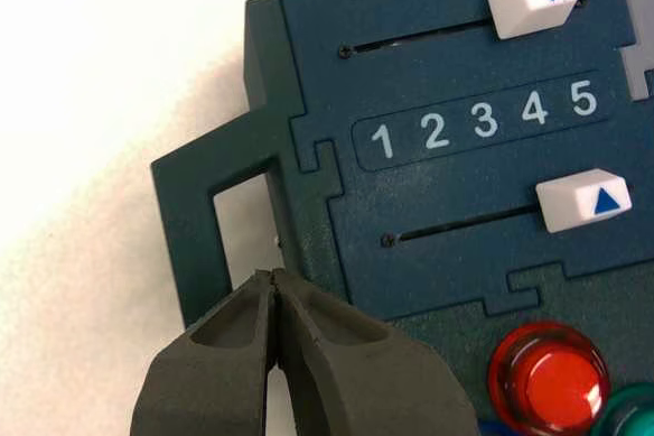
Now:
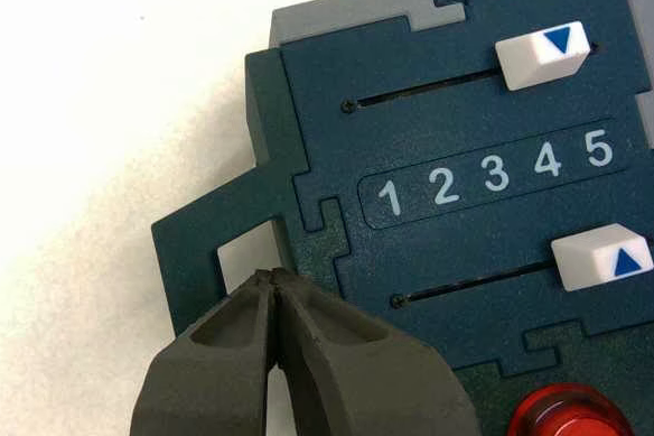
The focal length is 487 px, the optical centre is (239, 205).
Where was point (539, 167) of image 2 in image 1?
[526, 115]
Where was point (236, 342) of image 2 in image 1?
on the gripper
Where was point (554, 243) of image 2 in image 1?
[539, 186]
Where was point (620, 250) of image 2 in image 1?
[601, 190]
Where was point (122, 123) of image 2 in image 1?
[121, 82]
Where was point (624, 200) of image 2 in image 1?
[606, 147]
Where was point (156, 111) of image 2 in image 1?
[154, 70]
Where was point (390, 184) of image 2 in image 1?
[383, 128]
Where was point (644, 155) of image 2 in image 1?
[626, 106]
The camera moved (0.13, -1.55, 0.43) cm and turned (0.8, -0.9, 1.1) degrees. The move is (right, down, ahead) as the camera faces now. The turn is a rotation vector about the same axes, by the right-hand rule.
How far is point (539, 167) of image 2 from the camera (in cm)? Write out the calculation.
Same point in image 1: (526, 115)
Lens distortion: small
With the camera's turn undone = (526, 115) rotated by (-0.8, 0.9, -1.1) degrees = (534, 116)
Shift in y = 116 − 167 = -51 px
Pixels from centre = 116 − 205 = -89 px
Depth = (focal length × move down − pixels from centre × move ahead) ÷ shift = (487 × (-1.55) − (-89) × 0.43) ÷ (-51) = (-754.85 − (-38.27)) ÷ (-51) = -716.58 ÷ (-51) = 14.1 cm
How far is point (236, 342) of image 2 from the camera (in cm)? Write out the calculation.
Same point in image 1: it moves with the camera, so can't triangulate
Estimated depth ≈ 9.0 cm
